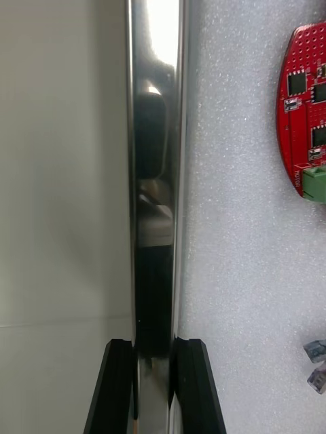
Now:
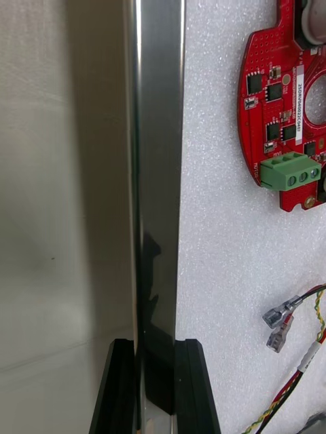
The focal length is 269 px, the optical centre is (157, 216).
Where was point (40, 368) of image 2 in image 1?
out of view
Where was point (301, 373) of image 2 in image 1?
out of view
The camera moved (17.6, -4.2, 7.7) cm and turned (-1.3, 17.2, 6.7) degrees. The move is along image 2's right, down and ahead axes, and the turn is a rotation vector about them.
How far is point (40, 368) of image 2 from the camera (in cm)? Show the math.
In image 1: out of view, so can't triangulate
Estimated depth ≈ 10.7 cm
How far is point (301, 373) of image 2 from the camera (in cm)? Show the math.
In image 1: out of view, so can't triangulate
Estimated depth ≈ 20.4 cm
